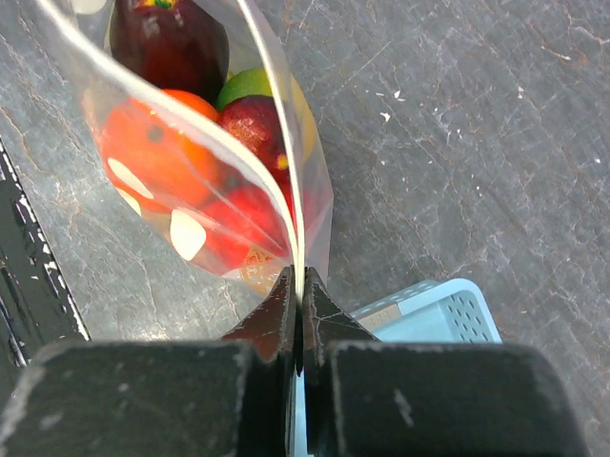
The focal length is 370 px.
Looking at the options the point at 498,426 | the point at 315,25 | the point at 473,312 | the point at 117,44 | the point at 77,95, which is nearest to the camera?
the point at 498,426

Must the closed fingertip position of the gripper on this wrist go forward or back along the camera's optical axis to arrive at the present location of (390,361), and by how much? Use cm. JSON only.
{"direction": "back", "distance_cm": 11.6}

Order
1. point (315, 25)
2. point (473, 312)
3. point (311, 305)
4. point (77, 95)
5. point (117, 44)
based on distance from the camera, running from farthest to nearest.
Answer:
point (315, 25), point (77, 95), point (473, 312), point (117, 44), point (311, 305)

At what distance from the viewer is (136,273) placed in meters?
0.355

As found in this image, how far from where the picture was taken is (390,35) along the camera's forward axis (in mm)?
367

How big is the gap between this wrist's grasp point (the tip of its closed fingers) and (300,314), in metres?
0.045

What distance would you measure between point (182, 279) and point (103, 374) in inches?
13.47

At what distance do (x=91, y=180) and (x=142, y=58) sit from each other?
7.41 inches

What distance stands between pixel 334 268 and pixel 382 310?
91mm

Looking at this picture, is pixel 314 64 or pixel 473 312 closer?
pixel 473 312

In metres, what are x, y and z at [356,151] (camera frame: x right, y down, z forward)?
(0.051, -0.077, 0.367)

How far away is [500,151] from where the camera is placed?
0.375m

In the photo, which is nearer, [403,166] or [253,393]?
[253,393]

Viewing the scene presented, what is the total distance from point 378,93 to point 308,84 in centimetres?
7.0

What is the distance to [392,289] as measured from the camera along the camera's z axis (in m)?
0.370

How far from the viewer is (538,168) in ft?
1.238

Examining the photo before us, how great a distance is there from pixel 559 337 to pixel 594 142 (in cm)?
20.5

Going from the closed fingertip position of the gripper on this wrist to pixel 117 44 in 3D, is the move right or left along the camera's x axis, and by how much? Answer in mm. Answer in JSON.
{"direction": "left", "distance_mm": 105}

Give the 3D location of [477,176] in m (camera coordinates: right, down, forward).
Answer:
(0.175, -0.054, 0.374)

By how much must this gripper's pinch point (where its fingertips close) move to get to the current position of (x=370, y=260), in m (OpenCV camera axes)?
(0.066, 0.013, 0.219)

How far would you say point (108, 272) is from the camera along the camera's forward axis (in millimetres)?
354

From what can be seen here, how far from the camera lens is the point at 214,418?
3.1 cm

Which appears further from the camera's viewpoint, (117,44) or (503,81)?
(503,81)

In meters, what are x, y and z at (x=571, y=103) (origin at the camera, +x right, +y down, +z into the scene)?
(0.274, -0.130, 0.379)

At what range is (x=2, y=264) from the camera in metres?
0.347

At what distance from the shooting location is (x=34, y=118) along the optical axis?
0.349 meters

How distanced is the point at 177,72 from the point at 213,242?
105 mm
